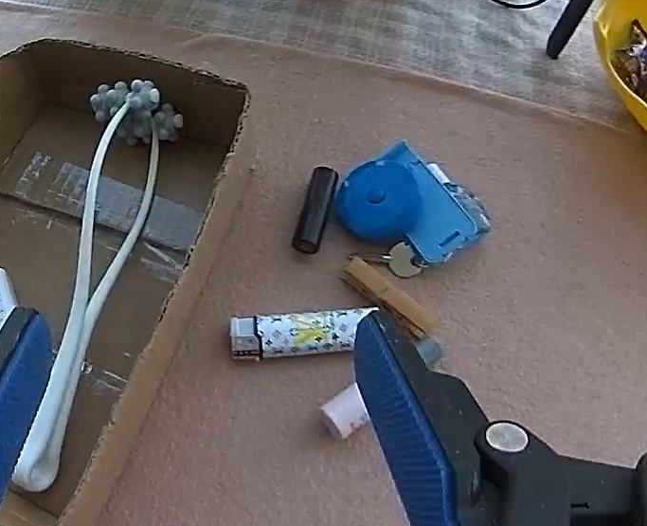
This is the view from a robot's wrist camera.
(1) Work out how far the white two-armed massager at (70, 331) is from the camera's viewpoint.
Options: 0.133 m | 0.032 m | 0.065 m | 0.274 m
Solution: 0.274 m
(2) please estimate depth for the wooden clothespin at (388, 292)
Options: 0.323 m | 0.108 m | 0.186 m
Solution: 0.323 m
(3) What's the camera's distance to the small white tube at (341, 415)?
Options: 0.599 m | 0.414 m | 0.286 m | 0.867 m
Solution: 0.286 m
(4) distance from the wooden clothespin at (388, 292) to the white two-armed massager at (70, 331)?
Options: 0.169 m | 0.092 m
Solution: 0.169 m
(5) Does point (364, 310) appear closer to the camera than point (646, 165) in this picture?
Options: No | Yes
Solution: Yes
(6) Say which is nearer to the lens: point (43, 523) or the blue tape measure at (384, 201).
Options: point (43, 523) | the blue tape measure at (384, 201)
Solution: point (43, 523)
